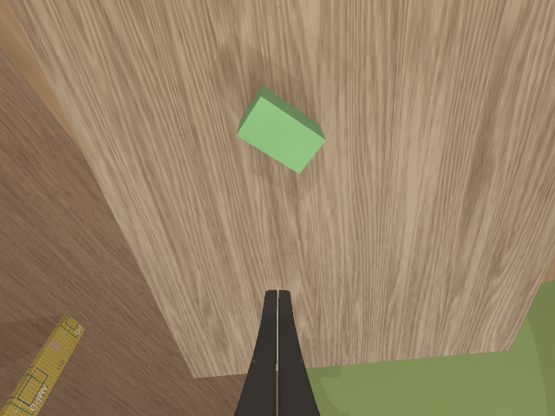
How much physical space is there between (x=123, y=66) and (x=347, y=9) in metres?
0.15

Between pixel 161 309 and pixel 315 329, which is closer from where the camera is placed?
pixel 161 309

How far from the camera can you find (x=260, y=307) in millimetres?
353

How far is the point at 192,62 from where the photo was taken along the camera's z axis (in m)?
0.22

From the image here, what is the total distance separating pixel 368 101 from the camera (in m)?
0.23

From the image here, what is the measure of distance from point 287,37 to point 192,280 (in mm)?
239

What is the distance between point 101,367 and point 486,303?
7.581 ft

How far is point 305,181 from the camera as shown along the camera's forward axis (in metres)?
0.27

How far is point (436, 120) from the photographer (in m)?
0.24

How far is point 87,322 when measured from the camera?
69.93 inches

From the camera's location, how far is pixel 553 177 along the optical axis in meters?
0.27

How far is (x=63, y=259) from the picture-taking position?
152.3 centimetres

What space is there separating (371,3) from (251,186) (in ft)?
0.50

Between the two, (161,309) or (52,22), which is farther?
(161,309)

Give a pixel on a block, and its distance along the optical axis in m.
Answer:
[280,130], 0.212 m

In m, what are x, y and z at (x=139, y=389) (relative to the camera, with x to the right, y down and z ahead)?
(-0.930, 1.221, 2.161)

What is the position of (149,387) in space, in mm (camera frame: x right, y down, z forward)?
(-856, 1204, 2152)

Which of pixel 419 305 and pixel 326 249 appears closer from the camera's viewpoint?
pixel 326 249
